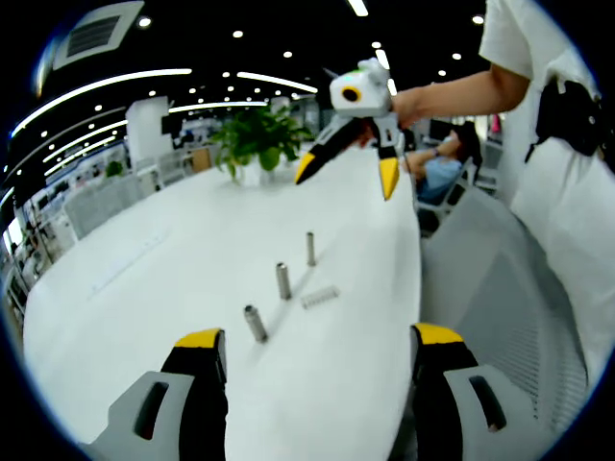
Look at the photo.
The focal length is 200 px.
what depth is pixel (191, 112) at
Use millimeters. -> 4264 mm.
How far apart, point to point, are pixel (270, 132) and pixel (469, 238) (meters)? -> 0.613 m.
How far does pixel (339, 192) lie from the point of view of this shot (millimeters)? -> 632 mm.
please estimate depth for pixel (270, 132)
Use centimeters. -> 59.1 cm.
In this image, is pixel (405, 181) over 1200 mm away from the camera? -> No.
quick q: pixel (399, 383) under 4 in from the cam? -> No.
